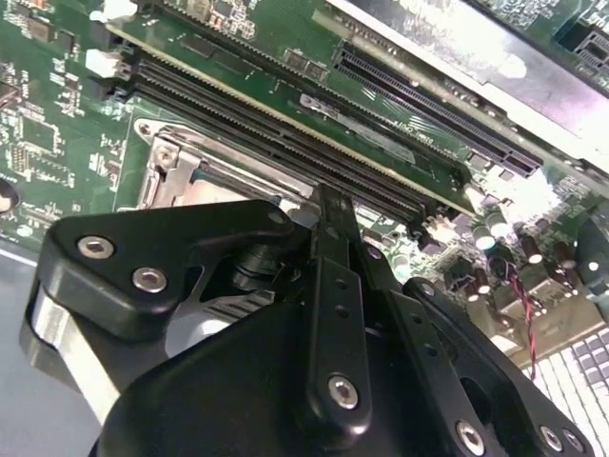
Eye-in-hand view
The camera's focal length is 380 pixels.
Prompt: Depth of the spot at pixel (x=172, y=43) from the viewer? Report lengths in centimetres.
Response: Approx. 11.7 cm

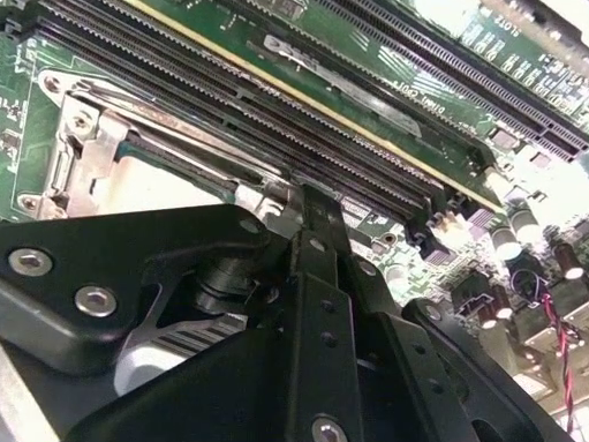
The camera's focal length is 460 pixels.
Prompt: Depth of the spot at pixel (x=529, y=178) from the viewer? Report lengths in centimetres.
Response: Approx. 15.4 cm

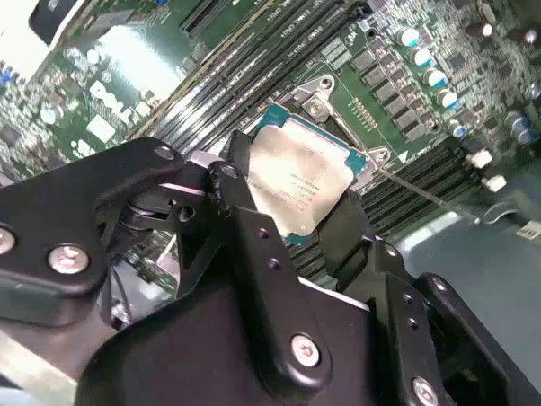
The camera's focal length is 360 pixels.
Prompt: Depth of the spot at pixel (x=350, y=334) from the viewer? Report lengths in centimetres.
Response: Approx. 8.1 cm

